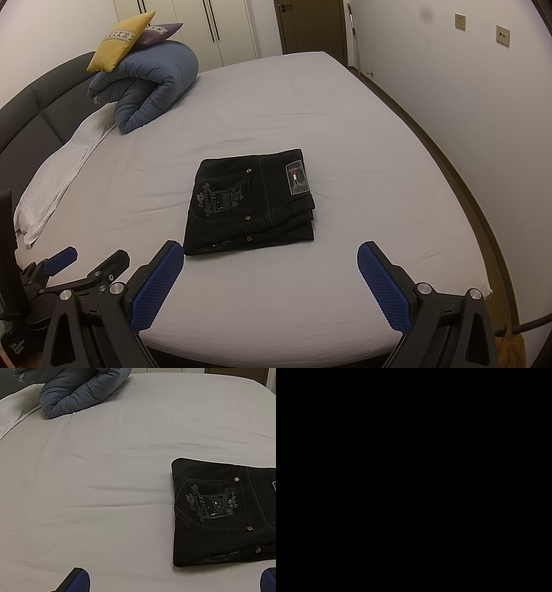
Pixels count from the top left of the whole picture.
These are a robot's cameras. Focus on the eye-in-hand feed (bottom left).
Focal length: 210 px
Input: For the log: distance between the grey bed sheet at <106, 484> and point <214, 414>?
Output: 18.8 inches
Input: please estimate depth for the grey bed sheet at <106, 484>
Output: 18.3 inches
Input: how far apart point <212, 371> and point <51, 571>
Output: 91.0 inches
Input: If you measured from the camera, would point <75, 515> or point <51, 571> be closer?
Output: Point <51, 571>
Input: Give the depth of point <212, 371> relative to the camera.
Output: 76.7 inches
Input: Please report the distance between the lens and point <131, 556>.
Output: 12.7 inches
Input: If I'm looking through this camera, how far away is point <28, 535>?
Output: 15.2 inches
